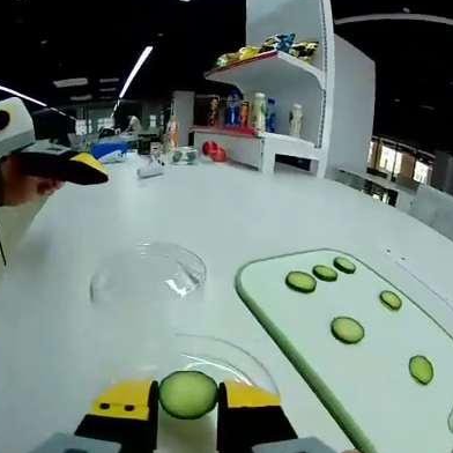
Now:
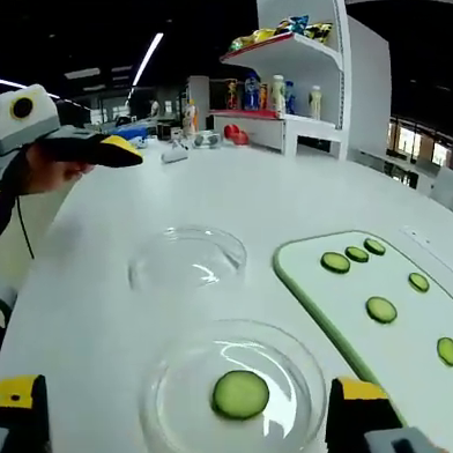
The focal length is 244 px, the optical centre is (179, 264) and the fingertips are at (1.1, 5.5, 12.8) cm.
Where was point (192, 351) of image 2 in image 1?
[145, 367]
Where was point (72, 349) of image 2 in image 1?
[31, 360]
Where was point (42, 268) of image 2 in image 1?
[11, 280]
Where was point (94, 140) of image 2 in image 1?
[65, 157]
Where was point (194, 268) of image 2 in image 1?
[154, 284]
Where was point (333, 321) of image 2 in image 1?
[293, 342]
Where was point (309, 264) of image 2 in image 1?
[272, 283]
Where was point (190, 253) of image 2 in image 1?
[151, 270]
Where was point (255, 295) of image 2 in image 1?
[214, 313]
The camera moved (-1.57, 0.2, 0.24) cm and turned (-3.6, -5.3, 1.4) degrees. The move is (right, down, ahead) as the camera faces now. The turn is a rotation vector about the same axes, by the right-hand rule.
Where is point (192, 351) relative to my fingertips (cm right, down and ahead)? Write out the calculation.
Match in image 1: (145, 367)
Lens distortion: too large to triangulate
Estimated depth ≈ 15.7 cm
Right of the camera ≈ 0.9 cm
Down from the camera ≈ 5.9 cm
From the fingertips = (right, down, depth) - fingertips = (0.9, 5.9, 15.7) - (1.1, 5.5, 12.8) = (-0.2, 0.4, 2.9) cm
Between the fingers? no
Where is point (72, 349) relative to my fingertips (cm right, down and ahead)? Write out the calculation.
Match in image 1: (31, 360)
Lens distortion: too large to triangulate
Estimated depth ≈ 15.9 cm
Right of the camera ≈ -7.9 cm
Down from the camera ≈ 6.2 cm
From the fingertips = (right, down, depth) - fingertips = (-7.9, 6.2, 15.9) - (1.1, 5.5, 12.8) = (-9.0, 0.7, 3.1) cm
Between the fingers? no
